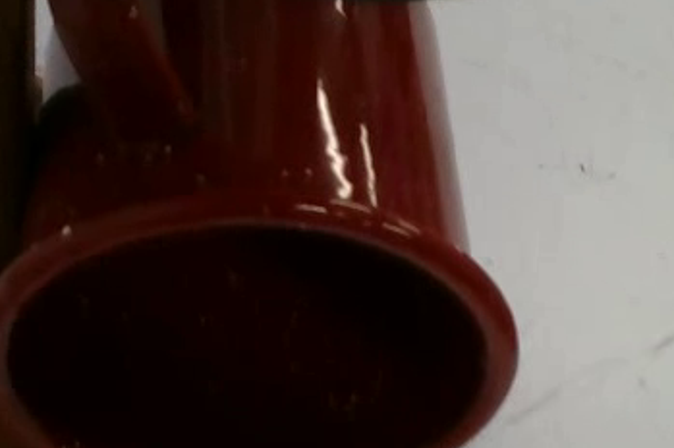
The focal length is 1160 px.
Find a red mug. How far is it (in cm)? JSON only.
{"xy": [244, 308], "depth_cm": 27.3}
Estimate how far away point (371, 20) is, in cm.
22.5
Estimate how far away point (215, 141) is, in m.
0.19
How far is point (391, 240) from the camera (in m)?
0.19
